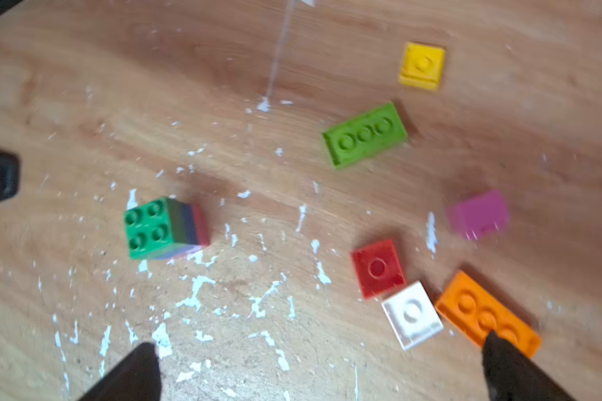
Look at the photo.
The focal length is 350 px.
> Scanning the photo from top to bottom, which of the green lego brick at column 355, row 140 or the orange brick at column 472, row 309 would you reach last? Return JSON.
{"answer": "the orange brick"}
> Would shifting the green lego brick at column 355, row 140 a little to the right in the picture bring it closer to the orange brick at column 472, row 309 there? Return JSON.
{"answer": "yes"}
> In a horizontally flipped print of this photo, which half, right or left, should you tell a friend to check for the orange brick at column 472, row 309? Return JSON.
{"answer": "left"}
